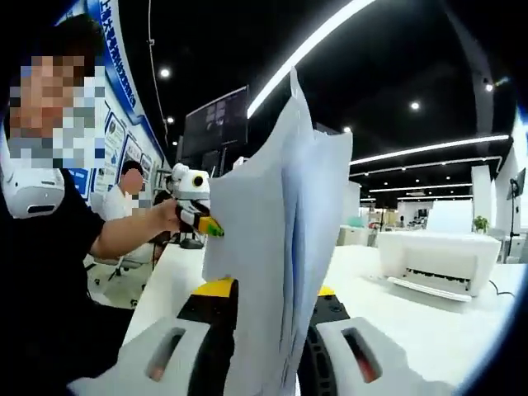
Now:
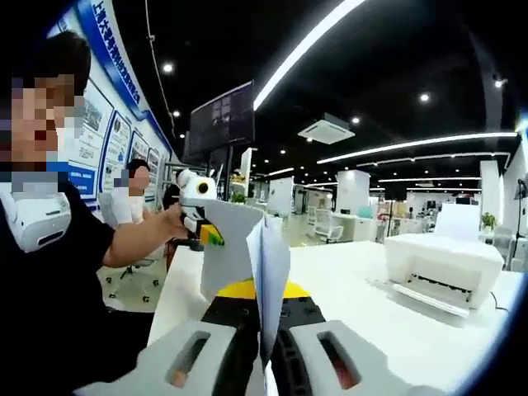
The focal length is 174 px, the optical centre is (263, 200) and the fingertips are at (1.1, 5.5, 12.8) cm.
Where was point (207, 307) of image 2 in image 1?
[183, 304]
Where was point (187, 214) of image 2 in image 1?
[184, 207]
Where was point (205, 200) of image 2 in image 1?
[200, 193]
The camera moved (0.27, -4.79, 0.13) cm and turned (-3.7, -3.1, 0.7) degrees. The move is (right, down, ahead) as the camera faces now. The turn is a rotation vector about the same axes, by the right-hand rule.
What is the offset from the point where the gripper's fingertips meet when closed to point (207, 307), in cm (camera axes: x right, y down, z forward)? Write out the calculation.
Match in image 1: (183, 304)
Lens distortion: too large to triangulate
Estimated depth ≈ 29.4 cm
Right of the camera ≈ -11.4 cm
Down from the camera ≈ 21.8 cm
Offset = (right, down, depth) - fingertips = (-11.4, 21.8, 29.4) - (1.1, 5.5, 12.8) = (-12.5, 16.3, 16.6) cm
Would closing now pinch that exact spot? no
